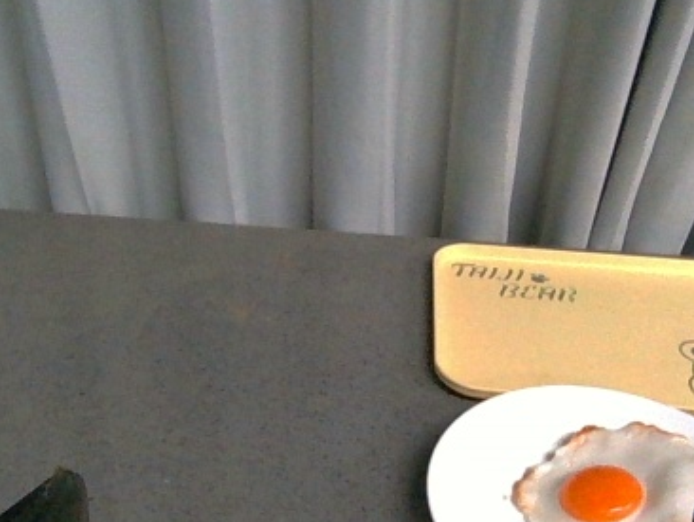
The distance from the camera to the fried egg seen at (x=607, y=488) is 406 mm.
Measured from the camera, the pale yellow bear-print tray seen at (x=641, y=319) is 621 mm away.
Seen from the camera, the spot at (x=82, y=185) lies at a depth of 726 mm.
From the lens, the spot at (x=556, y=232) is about 749 mm away.
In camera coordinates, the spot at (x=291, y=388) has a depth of 523 mm.
